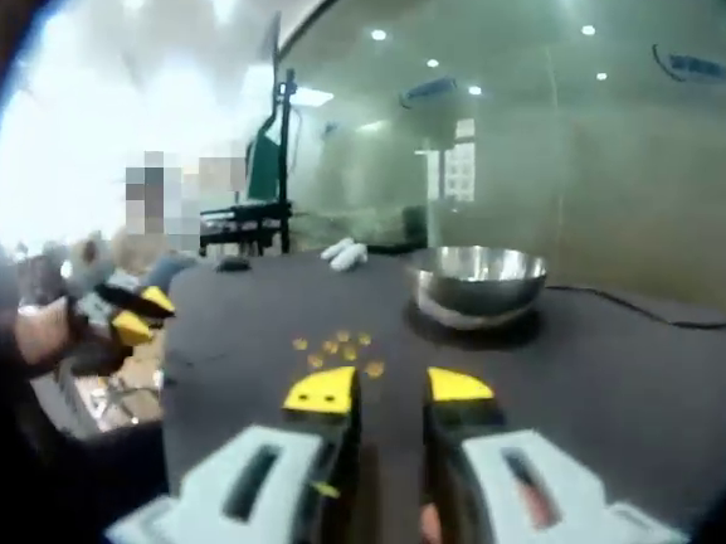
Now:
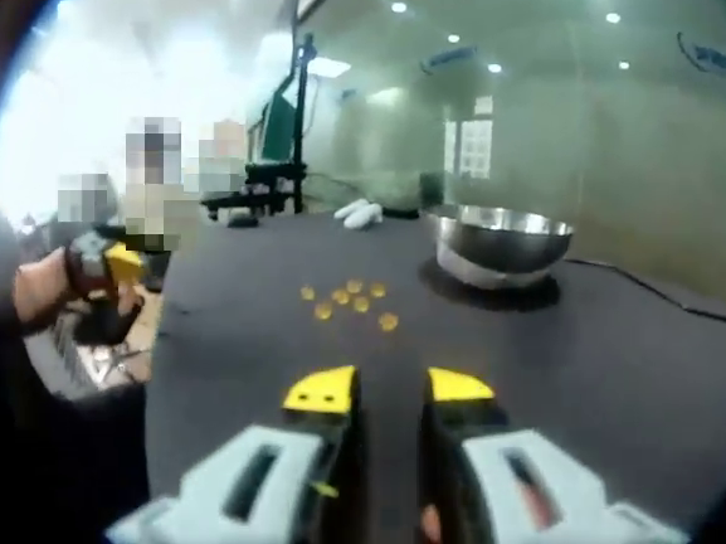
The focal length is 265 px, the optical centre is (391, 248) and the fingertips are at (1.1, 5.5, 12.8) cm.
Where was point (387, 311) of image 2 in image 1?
[372, 359]
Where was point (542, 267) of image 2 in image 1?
[519, 307]
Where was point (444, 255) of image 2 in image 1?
[425, 303]
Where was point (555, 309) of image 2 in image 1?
[537, 341]
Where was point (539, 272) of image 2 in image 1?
[515, 311]
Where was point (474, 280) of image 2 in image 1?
[455, 323]
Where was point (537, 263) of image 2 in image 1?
[513, 305]
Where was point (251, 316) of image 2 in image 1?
[250, 367]
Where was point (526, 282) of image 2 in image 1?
[505, 320]
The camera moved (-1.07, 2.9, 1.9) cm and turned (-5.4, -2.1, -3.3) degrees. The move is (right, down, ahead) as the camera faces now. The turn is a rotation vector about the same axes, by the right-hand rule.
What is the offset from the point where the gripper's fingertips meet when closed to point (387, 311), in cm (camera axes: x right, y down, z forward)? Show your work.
Same point in image 1: (372, 359)
Lens distortion: too large to triangulate
Depth by eye ≈ 26.3 cm
Right of the camera = (x - centre x) * depth / focal length = (387 - 391) * 26.3 / 265 = -0.4 cm
Down from the camera = (y - centre y) * depth / focal length = (311 - 248) * 26.3 / 265 = 6.3 cm
From the fingertips = (right, down, depth) - fingertips = (-0.4, 6.3, 26.3) - (1.1, 5.5, 12.8) = (-1.5, 0.8, 13.5) cm
Is that point where the fingertips would close? no
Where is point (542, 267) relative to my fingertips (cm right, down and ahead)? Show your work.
Same point in image 1: (519, 307)
Lens distortion: too large to triangulate
Depth by eye ≈ 24.4 cm
Right of the camera ≈ 15.8 cm
Down from the camera ≈ 1.9 cm
From the fingertips = (right, down, depth) - fingertips = (15.8, 1.9, 24.4) - (1.1, 5.5, 12.8) = (14.7, -3.6, 11.6) cm
Is that point where the fingertips would close? no
